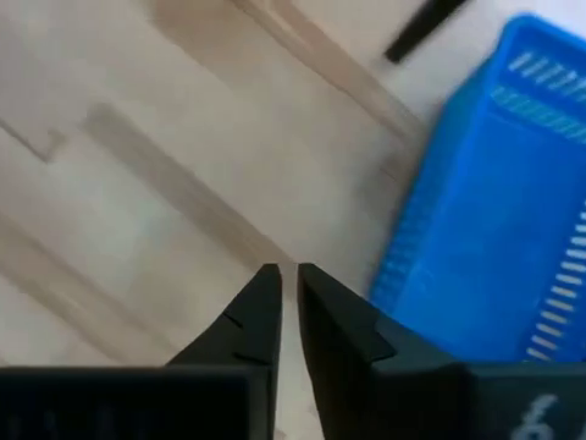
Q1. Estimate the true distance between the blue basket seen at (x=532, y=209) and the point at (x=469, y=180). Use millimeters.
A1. Roughly 39 mm

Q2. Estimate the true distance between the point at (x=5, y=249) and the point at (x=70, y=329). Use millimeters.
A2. Roughly 52 mm

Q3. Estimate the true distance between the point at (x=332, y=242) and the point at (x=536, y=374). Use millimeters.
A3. Roughly 175 mm

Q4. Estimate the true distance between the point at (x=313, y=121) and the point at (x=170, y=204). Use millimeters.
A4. Roughly 86 mm

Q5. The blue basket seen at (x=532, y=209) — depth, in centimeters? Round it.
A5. Roughly 23 cm

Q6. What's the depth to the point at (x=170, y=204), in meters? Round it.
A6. Roughly 0.20 m

